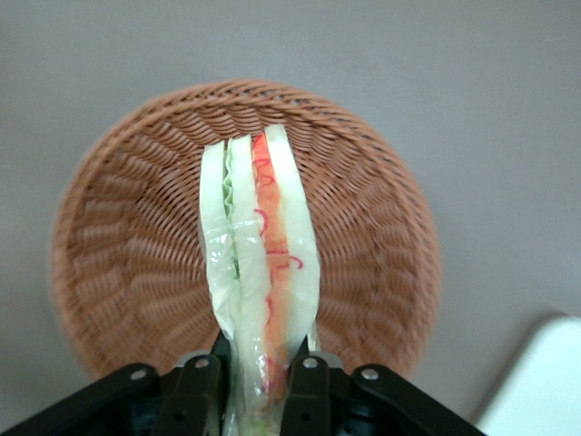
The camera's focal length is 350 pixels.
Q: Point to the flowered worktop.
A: I can't see the flowered worktop here.
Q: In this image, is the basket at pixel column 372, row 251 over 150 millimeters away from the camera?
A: yes
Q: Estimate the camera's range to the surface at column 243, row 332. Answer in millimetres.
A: I'd estimate 133 millimeters.
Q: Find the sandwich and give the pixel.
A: column 259, row 260
